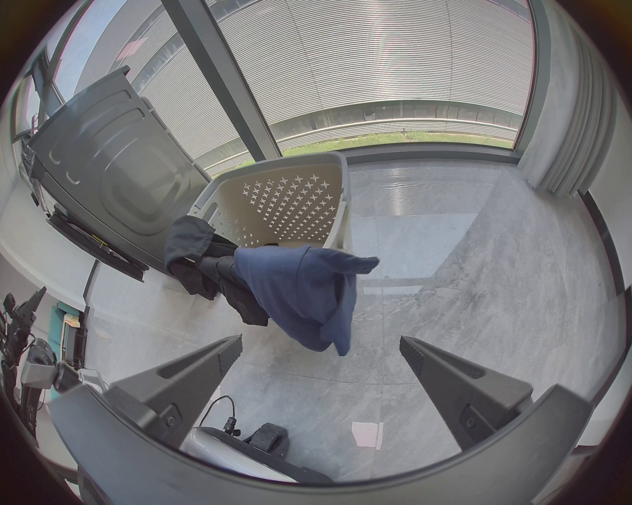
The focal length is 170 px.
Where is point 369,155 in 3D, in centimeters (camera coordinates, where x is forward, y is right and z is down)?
(78.2, 27.1, -49.5)

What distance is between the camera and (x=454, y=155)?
0.672 metres

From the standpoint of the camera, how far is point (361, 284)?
1.723 ft

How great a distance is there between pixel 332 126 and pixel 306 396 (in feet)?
3.637

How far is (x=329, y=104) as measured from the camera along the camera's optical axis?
25.32 inches

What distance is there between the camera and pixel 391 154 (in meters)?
0.756

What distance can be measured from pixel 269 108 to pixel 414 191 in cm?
78.5

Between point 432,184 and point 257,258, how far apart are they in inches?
31.45

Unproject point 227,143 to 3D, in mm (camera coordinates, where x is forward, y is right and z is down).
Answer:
(819, -510, -627)

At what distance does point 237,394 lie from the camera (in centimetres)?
44.0

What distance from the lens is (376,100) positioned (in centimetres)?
59.9

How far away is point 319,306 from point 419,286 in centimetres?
39.4

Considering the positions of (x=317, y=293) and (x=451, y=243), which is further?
(x=451, y=243)

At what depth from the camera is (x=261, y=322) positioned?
35.1 centimetres

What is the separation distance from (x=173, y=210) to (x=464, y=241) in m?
0.993

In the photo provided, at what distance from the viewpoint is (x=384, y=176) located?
0.743 metres

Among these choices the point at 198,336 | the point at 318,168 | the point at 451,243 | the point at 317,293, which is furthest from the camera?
the point at 198,336

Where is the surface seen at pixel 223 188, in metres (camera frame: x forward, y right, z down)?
(0.429, -0.261, -0.179)

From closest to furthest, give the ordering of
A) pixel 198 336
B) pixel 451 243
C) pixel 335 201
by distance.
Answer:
pixel 335 201 < pixel 451 243 < pixel 198 336

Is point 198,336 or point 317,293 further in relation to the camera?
point 198,336

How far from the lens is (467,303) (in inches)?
15.53

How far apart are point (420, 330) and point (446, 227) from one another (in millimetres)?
382

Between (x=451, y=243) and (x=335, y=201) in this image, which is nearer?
(x=335, y=201)
